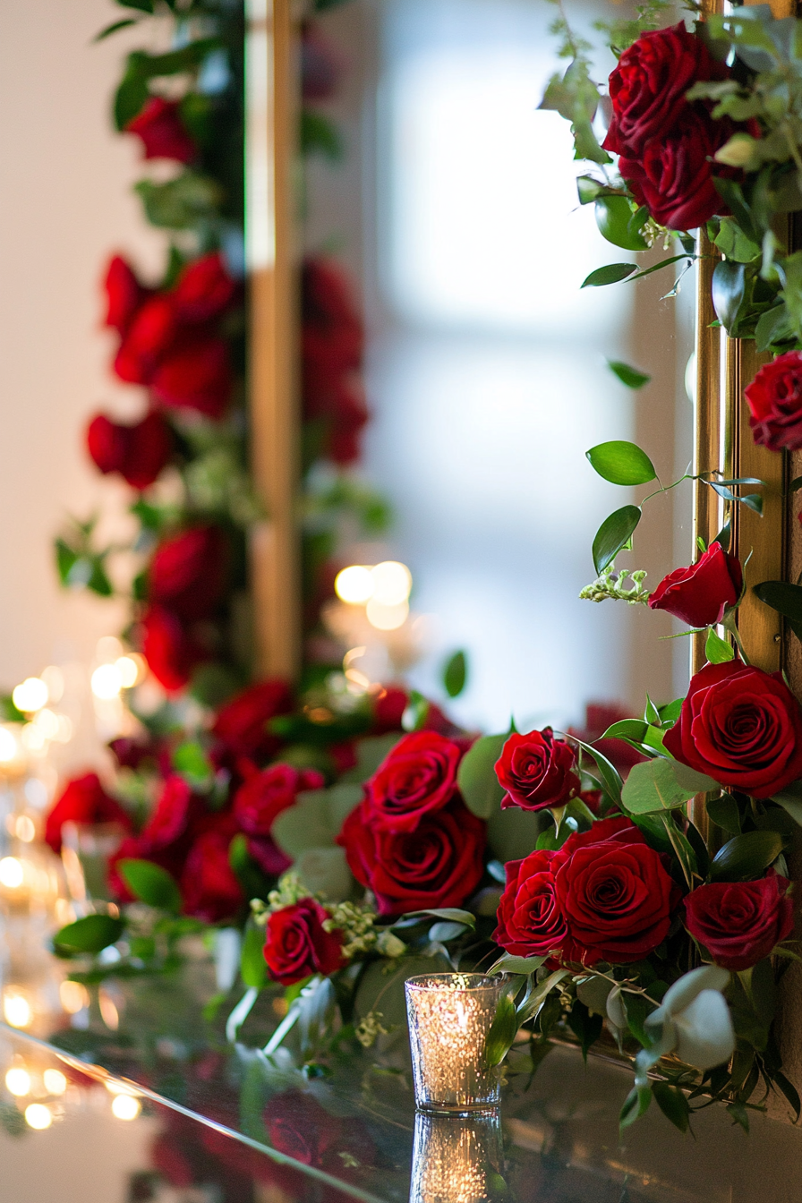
depth to the rose bud at pixel <701, 588>:
86.4 cm.
the mercury glass votive holder distance to camera:
90.0 cm.
farther target (the green leaf at pixel <482, 776>, the spot at pixel <772, 782>):
The green leaf at pixel <482, 776>.
nearer the camera, the dark red rose at pixel <612, 894> or the spot at pixel <377, 714>:
The dark red rose at pixel <612, 894>.
camera-to-spot at pixel <697, 1023> distance:
78.2 cm.
